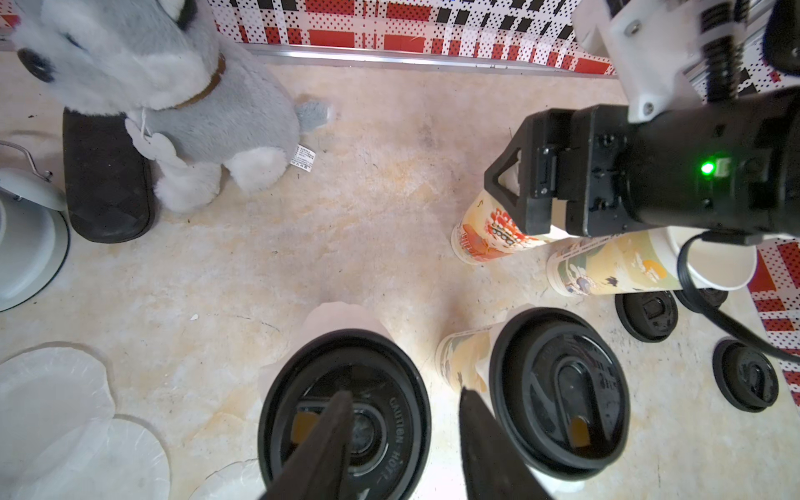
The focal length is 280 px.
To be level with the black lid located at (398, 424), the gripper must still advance 1 inch.
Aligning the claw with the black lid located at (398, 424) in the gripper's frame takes 0.1 inches to the left and 1.9 inches down.
